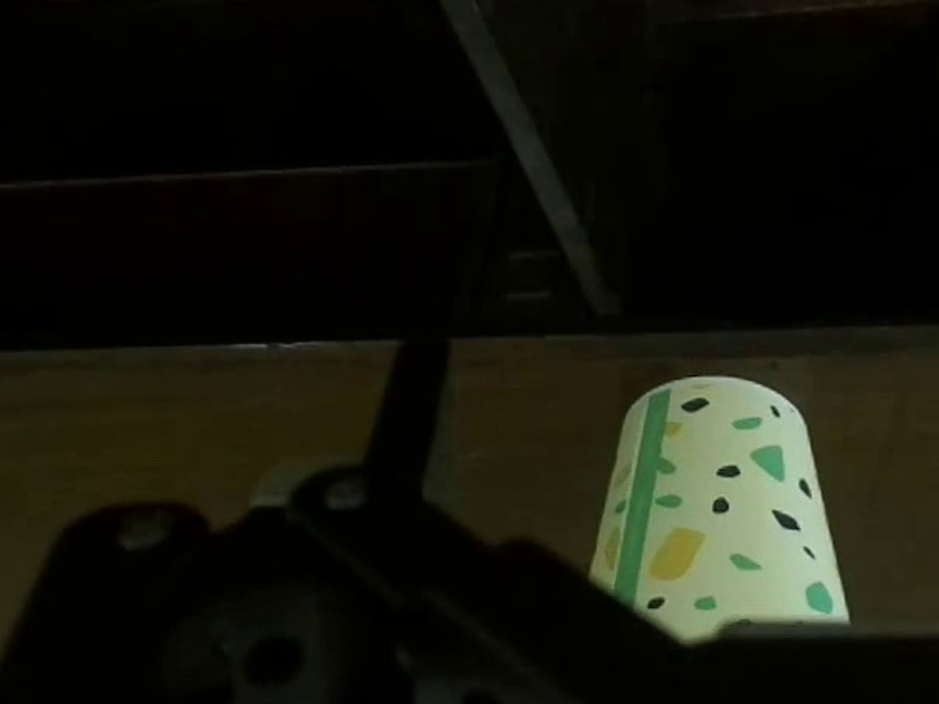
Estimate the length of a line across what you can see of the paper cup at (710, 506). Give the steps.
Actual size ≈ 6.4 cm
Edges: (601, 520), (820, 493)
Size in pixels = √((820 - 601)² + (520 - 493)²) = 221 px
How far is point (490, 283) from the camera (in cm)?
39.8
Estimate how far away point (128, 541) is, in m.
0.104
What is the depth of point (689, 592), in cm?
28.6
